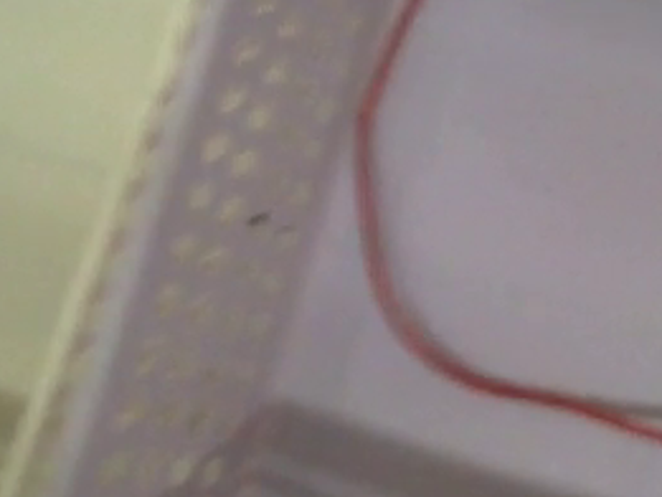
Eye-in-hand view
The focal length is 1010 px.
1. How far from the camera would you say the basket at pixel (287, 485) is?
roughly 31.7 centimetres
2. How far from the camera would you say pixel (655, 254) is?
roughly 28.5 centimetres
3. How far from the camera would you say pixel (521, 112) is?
roughly 31.2 centimetres
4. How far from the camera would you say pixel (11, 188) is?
roughly 39.1 centimetres
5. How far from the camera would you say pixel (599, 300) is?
roughly 28.9 centimetres
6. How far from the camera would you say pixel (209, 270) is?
roughly 28.8 centimetres
